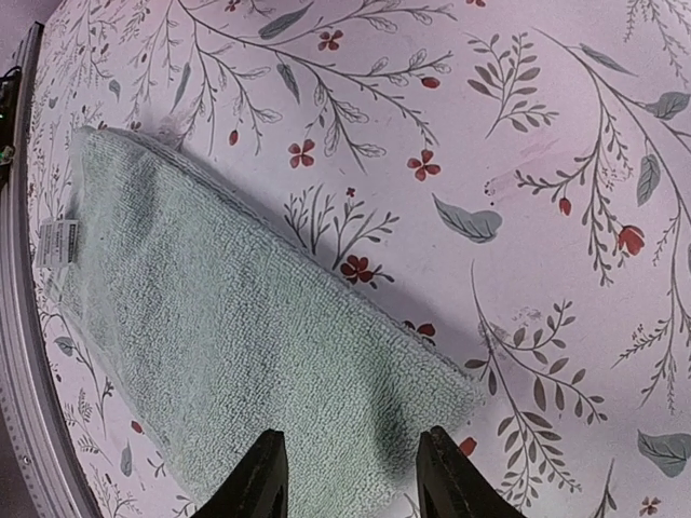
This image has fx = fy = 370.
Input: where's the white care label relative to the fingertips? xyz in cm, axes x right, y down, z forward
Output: (-18.1, -5.6, 8.6)
